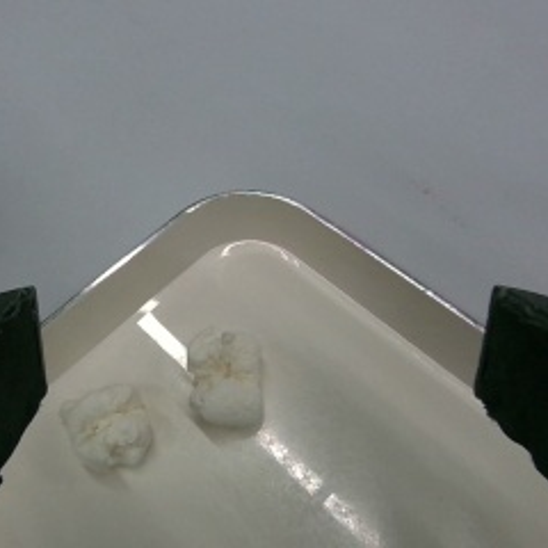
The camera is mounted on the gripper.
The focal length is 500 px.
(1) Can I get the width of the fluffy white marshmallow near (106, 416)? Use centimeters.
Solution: Approximately 2.0 cm.
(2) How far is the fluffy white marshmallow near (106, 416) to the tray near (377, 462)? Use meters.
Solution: Around 0.074 m, point to point.
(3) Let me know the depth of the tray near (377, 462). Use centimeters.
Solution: Depth: 13.1 cm.
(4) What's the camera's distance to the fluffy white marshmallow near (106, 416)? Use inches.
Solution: About 5.3 in.
